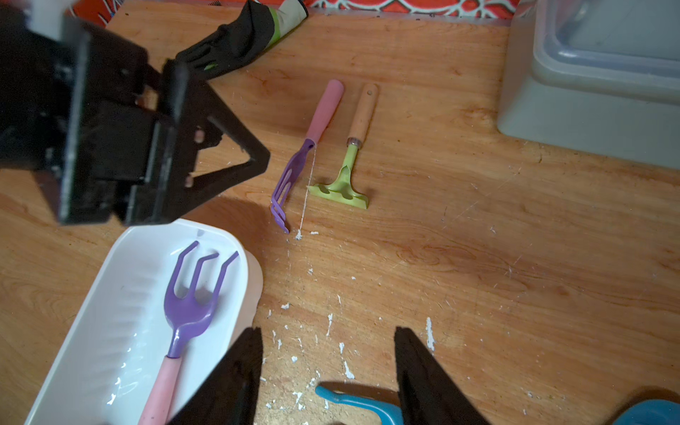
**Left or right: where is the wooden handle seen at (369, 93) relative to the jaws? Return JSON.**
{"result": "right"}

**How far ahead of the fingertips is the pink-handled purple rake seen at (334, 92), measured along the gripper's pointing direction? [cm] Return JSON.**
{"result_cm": 30.8}

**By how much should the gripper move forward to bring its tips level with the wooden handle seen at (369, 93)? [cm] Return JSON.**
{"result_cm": 29.8}

